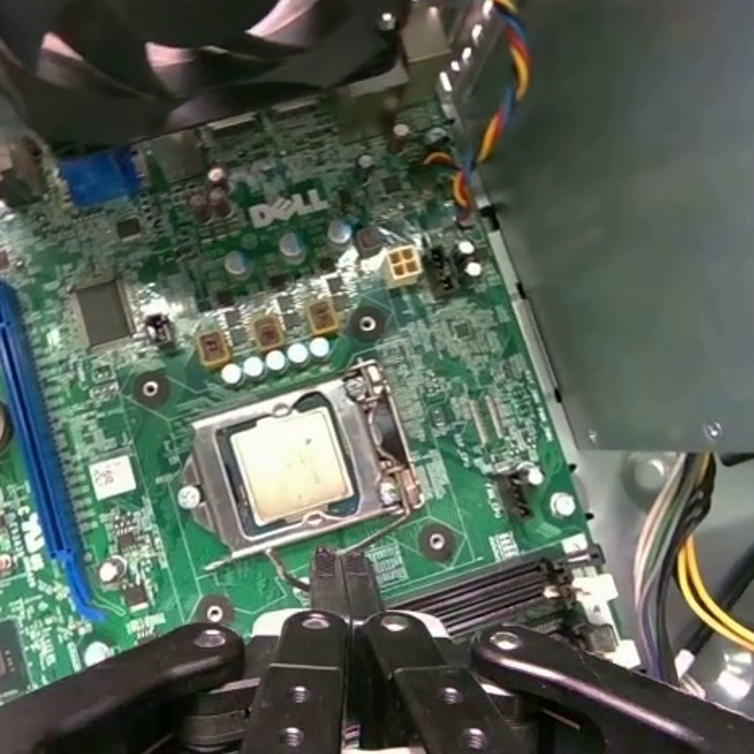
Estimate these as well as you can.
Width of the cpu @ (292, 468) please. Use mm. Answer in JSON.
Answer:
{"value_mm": 32}
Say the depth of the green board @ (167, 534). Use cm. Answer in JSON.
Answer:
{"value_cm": 20.8}
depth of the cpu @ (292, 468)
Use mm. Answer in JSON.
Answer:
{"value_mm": 204}
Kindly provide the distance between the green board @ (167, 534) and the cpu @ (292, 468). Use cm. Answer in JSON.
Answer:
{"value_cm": 4.6}
